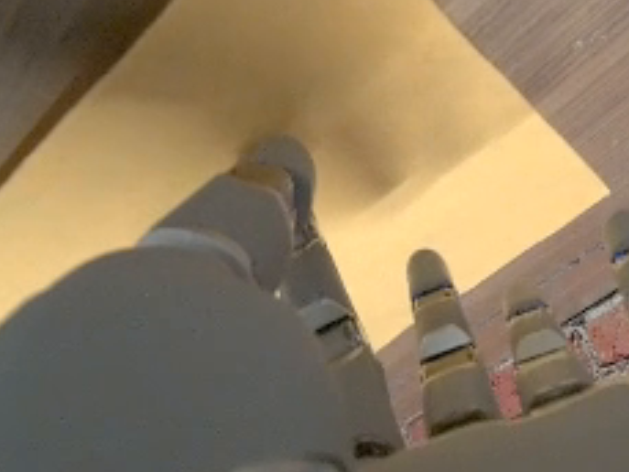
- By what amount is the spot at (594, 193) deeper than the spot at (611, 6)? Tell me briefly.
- Roughly 14.6 cm.
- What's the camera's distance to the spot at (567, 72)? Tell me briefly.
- That's 22.2 cm.
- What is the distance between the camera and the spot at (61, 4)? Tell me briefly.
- Around 12.3 cm.
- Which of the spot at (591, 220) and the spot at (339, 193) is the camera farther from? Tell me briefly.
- Farther: the spot at (591, 220)
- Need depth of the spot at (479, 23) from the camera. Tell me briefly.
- Estimated at 17.8 cm.
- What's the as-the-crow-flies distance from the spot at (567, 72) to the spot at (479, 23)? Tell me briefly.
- Approximately 6.3 cm.
